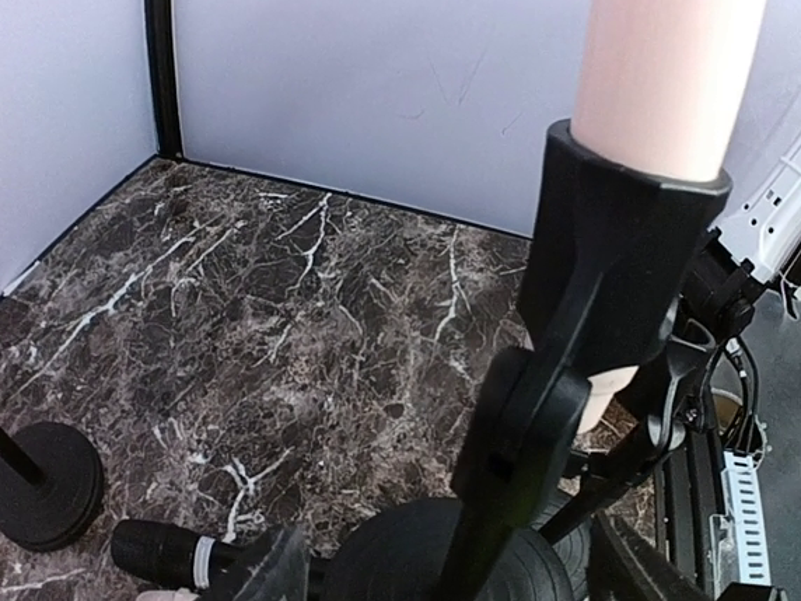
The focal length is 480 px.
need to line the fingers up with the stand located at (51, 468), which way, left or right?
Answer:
Left.
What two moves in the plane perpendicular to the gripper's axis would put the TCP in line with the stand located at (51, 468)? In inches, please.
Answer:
Left: 11.9 inches and down: 5.8 inches.
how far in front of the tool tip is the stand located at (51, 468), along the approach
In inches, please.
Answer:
5.1 inches.
